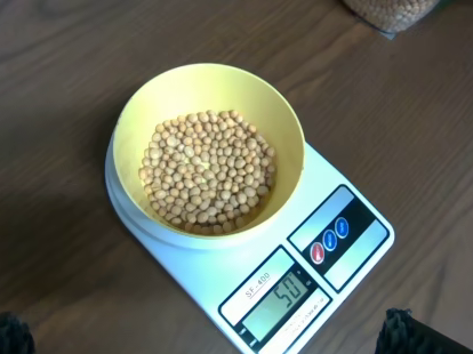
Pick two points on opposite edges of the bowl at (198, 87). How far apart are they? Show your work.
Real span ≈ 12.2 cm
Edges: (161, 225), (255, 75)
Apparent span = √((255 - 161)² + (225 - 75)²) = 177 px
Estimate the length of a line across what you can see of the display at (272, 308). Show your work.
Real span ≈ 5.2 cm
Edges: (250, 331), (300, 280)
Apparent span = √((300 - 250)² + (331 - 280)²) = 71 px
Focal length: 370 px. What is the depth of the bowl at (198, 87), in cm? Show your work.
Distance = focal length · real span / apparent span = 370 · 12.2 / 177 = 25.5 cm
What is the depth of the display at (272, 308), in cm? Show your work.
Distance = focal length · real span / apparent span = 370 · 5.2 / 71 = 27.1 cm
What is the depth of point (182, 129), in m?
0.283
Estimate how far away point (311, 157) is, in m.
0.304
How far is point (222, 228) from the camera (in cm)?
26.2
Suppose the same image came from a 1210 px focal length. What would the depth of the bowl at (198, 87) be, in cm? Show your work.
Distance = focal length · real span / apparent span = 1210 · 12.2 / 177 = 83.4 cm
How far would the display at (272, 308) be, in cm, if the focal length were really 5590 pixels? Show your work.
Distance = focal length · real span / apparent span = 5590 · 5.2 / 71 = 409.4 cm
